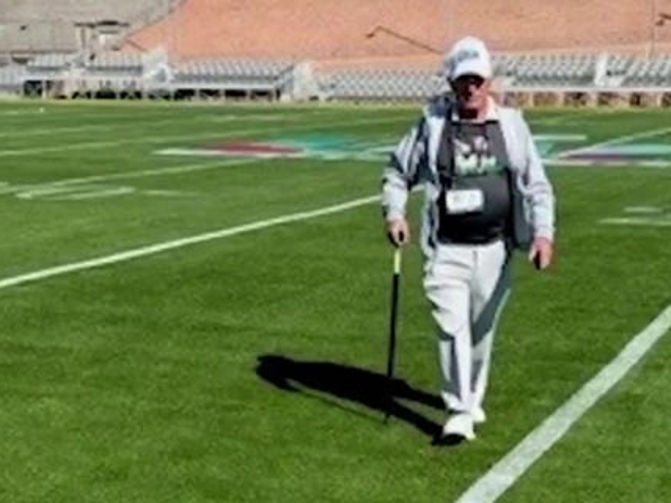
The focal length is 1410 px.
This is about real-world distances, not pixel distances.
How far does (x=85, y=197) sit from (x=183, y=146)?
9.25m

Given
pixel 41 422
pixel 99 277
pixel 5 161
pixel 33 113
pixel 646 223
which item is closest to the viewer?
pixel 41 422

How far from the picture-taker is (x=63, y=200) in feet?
53.1

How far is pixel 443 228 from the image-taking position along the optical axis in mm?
6193

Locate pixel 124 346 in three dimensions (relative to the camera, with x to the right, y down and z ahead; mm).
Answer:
(-1210, 547, 8190)

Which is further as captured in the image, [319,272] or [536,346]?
[319,272]

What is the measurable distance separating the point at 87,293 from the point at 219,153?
46.6 ft

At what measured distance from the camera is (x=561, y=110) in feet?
141

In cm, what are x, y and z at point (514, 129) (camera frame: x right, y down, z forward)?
(78, -53, 611)

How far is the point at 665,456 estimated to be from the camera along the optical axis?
5.97 meters

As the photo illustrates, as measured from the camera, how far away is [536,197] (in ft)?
20.2

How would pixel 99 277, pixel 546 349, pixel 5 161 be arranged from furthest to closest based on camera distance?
pixel 5 161
pixel 99 277
pixel 546 349

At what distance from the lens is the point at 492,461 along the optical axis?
19.5 ft

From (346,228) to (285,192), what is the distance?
355 centimetres

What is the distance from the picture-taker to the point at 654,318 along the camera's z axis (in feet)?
29.1

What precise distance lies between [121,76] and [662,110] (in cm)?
2707

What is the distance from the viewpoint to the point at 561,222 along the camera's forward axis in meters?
14.0

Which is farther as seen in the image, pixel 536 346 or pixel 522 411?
pixel 536 346

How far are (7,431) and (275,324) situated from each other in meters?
2.70

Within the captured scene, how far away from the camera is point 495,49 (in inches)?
3025

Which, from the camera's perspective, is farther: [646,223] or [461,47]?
[646,223]

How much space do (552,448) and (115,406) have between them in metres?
2.15

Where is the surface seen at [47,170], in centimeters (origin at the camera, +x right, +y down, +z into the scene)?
(-417, -117, 2069)
